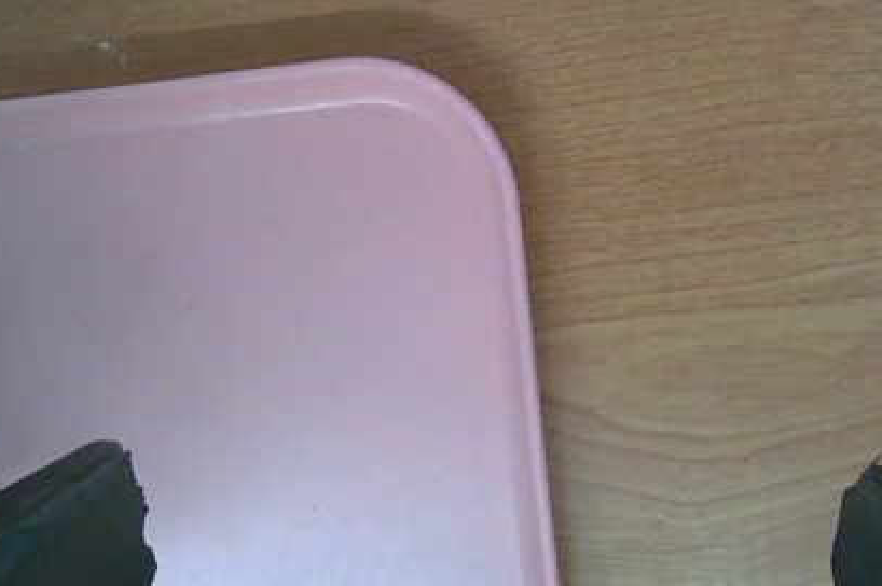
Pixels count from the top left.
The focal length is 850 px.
the pink tray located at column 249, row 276 approach depth from the jaw tips:
10cm.
the pink tray lateral side relative to the gripper:
Left.
